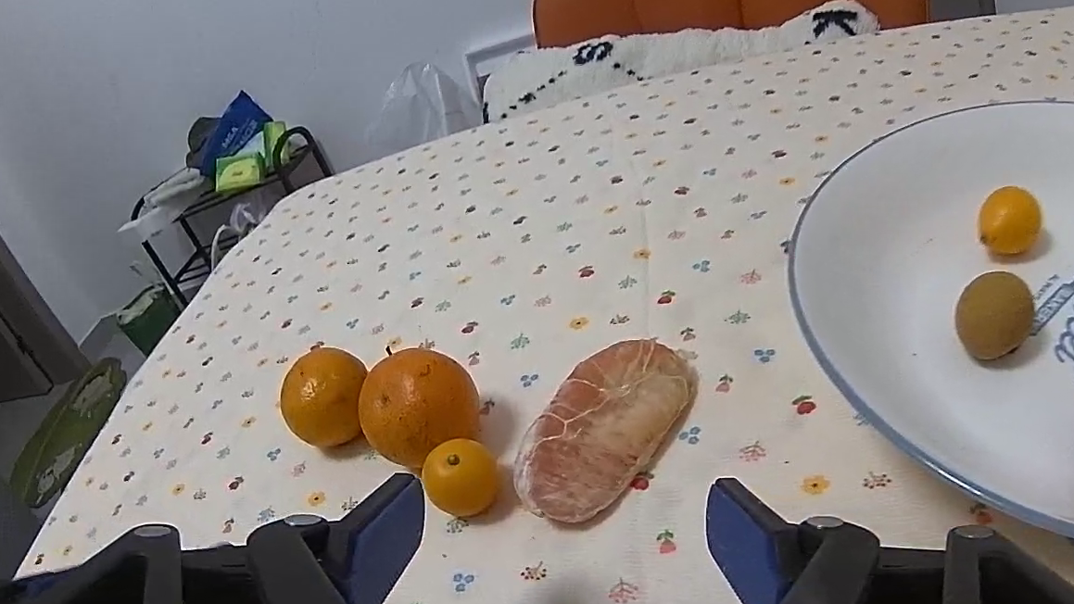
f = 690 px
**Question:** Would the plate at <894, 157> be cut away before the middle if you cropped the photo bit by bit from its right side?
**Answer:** Yes

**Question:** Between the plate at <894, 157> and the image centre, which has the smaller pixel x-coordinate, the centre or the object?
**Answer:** The centre

